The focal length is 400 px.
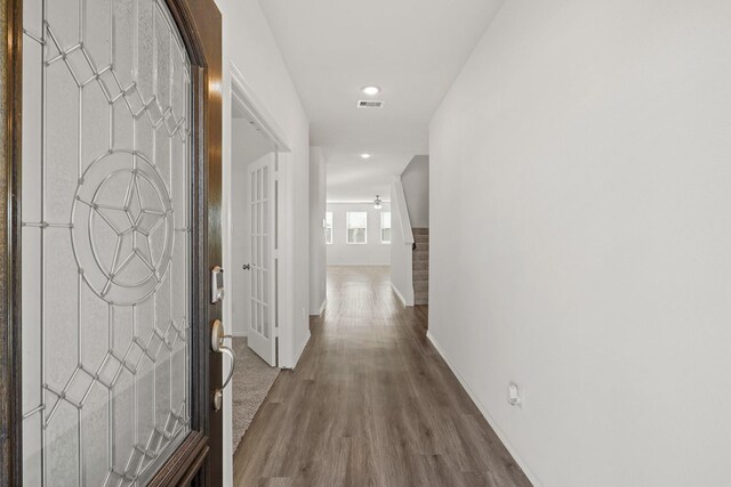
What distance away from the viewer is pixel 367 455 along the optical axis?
2.17m

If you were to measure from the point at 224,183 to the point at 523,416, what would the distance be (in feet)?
5.92

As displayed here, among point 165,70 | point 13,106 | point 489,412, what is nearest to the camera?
point 13,106

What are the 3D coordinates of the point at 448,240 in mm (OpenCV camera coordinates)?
(762, -32, 3697)

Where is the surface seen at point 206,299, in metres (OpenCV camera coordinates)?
(-0.42, 0.15, 1.05)

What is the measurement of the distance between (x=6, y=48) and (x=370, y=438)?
7.77 ft

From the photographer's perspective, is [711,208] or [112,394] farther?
[711,208]

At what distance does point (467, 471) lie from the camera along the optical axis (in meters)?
2.02

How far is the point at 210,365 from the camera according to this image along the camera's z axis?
1.06m

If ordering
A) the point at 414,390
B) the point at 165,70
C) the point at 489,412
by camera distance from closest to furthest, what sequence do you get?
the point at 165,70 → the point at 489,412 → the point at 414,390

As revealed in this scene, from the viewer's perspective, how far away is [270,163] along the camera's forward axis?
11.9 feet

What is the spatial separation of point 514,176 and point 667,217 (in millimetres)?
1080

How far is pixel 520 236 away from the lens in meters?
2.06

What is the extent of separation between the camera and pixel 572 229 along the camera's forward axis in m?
1.57

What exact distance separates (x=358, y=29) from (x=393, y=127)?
2.27m

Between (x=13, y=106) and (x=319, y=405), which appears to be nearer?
(x=13, y=106)

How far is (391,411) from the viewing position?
272 centimetres

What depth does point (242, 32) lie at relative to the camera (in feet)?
6.46

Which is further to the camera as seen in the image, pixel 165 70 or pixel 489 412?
pixel 489 412

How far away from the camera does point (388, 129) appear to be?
4.91 m

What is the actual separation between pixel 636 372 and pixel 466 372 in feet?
6.28

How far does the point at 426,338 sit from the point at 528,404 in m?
2.74

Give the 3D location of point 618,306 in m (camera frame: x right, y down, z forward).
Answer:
(0.82, 0.20, 1.30)
